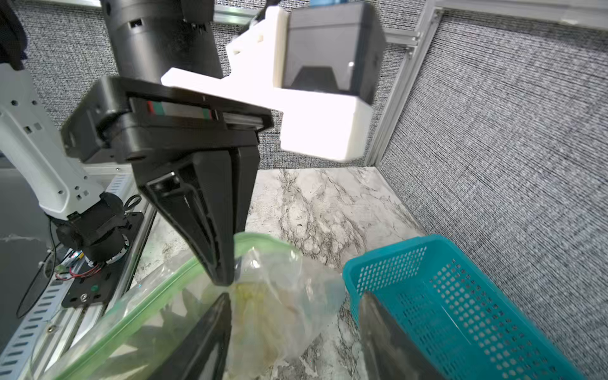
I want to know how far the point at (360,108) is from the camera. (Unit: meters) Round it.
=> 0.07
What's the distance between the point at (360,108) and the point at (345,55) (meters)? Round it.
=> 0.02
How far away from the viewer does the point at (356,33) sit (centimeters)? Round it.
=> 7
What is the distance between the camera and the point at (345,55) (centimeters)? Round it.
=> 7
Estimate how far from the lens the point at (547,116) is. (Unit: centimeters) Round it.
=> 38
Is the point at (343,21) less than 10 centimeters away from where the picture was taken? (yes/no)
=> yes
